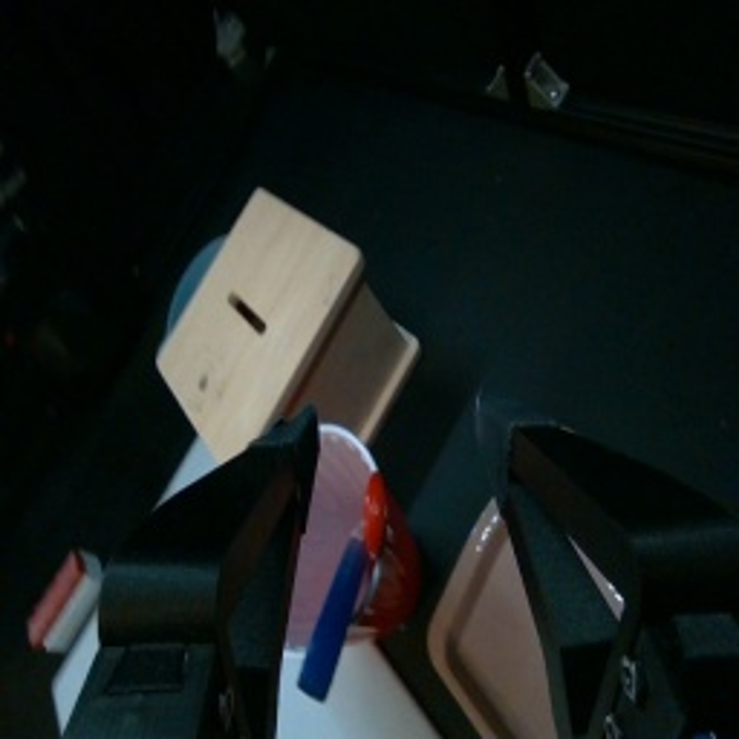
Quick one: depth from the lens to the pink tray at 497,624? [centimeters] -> Approx. 29.2 cm.
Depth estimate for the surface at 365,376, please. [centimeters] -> Approx. 36.3 cm.
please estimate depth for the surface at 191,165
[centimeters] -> Approx. 69.7 cm.
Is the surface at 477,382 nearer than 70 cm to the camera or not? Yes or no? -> Yes.
